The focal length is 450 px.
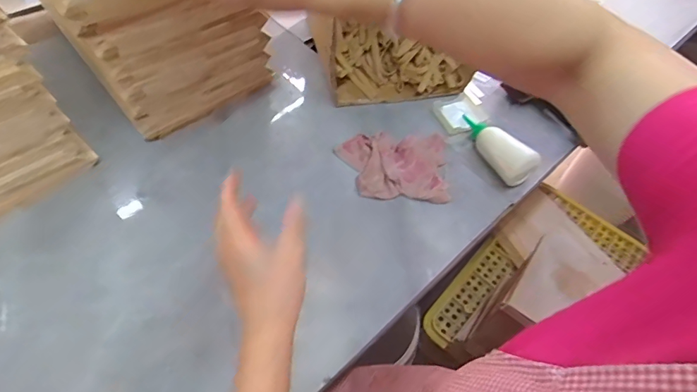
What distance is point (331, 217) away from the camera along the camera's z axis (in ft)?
2.133

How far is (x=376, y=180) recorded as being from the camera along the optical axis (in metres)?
0.692

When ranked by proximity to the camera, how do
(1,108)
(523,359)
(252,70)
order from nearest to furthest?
(523,359) < (1,108) < (252,70)

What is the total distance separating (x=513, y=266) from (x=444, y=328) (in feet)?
0.806

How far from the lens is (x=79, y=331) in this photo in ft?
1.718

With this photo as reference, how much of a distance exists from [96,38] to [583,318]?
1.986 feet

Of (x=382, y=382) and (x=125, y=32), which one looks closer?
(x=125, y=32)

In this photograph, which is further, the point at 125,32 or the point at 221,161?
the point at 221,161

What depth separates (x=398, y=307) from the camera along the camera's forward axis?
1.967ft

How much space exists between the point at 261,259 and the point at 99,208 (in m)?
0.373

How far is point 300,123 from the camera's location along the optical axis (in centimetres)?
76.8

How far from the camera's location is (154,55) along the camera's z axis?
62.0 cm

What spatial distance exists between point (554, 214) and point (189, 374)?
0.954 metres

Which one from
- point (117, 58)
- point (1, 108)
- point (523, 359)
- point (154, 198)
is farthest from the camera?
point (154, 198)

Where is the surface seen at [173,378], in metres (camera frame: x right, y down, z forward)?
(-0.202, 0.212, 0.518)

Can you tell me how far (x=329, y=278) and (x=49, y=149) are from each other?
0.416 meters

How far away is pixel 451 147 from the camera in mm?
764

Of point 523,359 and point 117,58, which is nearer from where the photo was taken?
point 523,359

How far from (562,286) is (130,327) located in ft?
2.143

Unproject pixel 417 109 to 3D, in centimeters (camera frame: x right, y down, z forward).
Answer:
(12.3, -15.2, 78.9)

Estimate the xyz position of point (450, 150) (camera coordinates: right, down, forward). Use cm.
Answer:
(17.1, -7.6, 75.0)

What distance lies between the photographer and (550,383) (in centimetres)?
26.3

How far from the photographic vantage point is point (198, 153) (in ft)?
2.333
